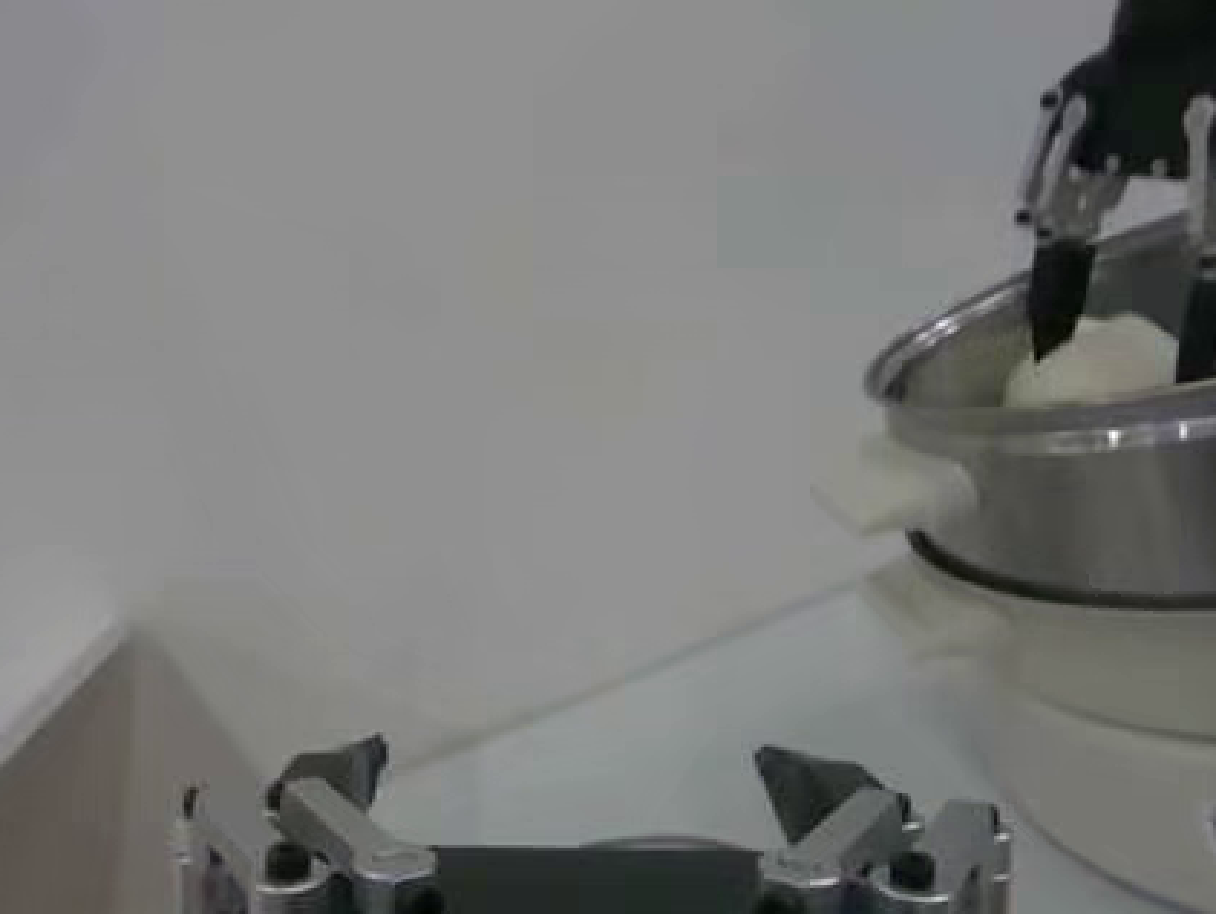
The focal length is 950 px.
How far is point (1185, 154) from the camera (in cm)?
30.7
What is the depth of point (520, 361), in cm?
68.6
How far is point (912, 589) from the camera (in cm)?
41.5
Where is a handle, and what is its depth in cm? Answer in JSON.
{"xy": [894, 491], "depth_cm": 37.3}
